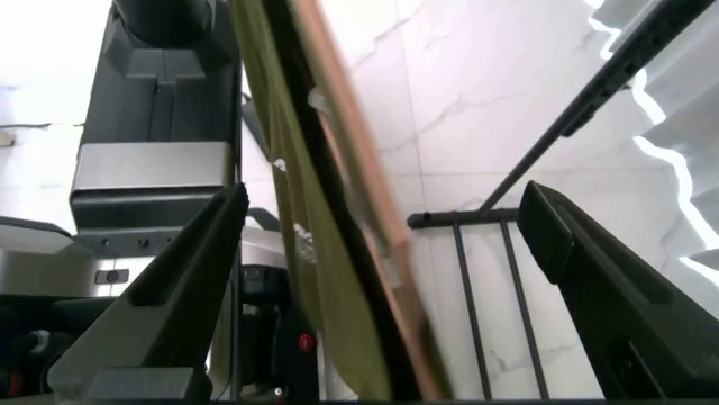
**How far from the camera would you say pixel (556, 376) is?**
35.9 inches

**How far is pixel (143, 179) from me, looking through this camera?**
13.6 inches

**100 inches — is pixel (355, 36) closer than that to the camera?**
yes

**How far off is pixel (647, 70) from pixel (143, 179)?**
61.6 inches

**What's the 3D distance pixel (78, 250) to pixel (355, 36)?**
50.3 inches

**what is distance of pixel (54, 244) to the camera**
12.4 inches

